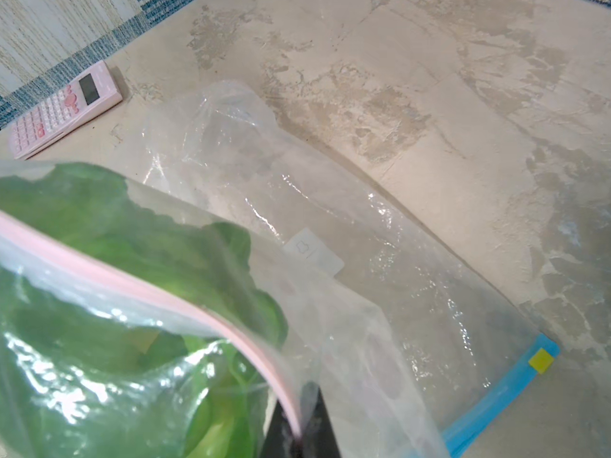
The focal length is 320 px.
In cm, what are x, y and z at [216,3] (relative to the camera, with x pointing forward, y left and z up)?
(49.1, 13.8, 32.4)

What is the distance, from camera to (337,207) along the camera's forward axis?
0.978 feet

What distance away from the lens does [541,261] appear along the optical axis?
0.250m

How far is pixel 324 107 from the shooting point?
0.357 m

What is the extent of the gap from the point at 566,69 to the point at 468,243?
213 mm

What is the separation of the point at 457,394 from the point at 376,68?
0.315m

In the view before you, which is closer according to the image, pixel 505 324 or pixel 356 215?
pixel 505 324

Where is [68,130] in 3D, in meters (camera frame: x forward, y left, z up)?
(0.408, 0.308, 0.120)

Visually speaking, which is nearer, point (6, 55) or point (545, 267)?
point (545, 267)

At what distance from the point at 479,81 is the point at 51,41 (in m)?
0.612

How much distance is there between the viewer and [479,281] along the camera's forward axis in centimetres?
25.1

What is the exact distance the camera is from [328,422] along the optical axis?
81 mm

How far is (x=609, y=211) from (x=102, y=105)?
0.542 meters

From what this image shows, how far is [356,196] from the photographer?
30.0 centimetres

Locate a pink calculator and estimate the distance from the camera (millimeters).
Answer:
[67, 109], 413 millimeters

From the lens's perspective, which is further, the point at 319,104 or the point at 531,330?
the point at 319,104

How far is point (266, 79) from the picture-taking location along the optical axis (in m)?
0.394

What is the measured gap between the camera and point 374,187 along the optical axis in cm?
30.1
